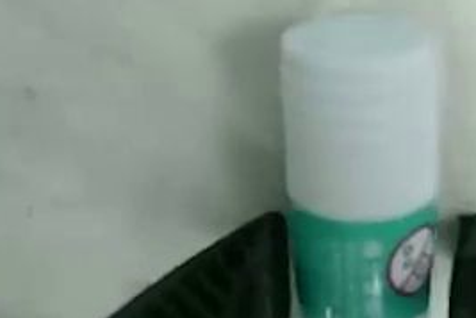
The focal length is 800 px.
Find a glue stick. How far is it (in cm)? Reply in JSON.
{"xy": [359, 72], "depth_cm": 11.1}
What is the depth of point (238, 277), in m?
0.113
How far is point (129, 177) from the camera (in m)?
0.139
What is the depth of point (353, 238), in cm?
12.1
